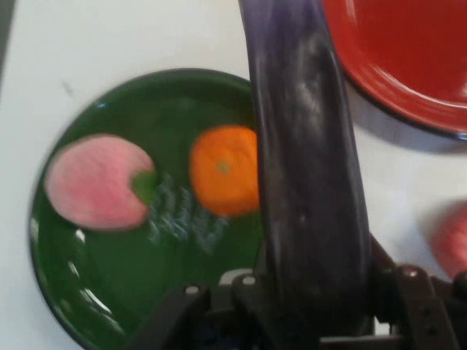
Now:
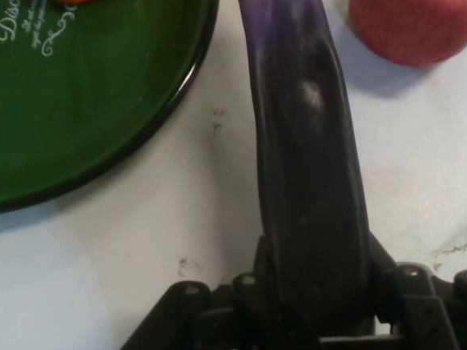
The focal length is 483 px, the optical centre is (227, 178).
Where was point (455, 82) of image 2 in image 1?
out of view
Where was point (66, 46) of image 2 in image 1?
[220, 244]
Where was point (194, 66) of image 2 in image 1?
hidden
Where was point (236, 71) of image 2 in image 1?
hidden
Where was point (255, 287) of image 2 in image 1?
on the gripper
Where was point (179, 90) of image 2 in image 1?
hidden
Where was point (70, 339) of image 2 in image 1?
out of view
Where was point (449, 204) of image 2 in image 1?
out of view
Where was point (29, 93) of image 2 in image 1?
[195, 278]
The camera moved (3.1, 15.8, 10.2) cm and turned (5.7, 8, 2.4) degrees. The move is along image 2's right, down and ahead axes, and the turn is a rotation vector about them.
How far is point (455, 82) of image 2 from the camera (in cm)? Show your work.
Match in image 1: out of view, so can't triangulate
Estimated depth ≈ 24.7 cm
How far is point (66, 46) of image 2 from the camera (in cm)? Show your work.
Match in image 1: (220, 244)
Lens distortion: small
Without the rotation = (220, 244) rotated by (-5.7, -8, -2.4) degrees = (155, 297)
Disparity in y = 297 - 46 = 251 px
Pixels from centre = 297 - 178 = 119 px
Depth = (focal length · move down - pixels from centre · move ahead) / disparity = (483 · 15.8 - 119 · 10.2) / 251 = (7631.4 - 1213.8) / 251 = 6417.6 / 251 = 25.6 cm
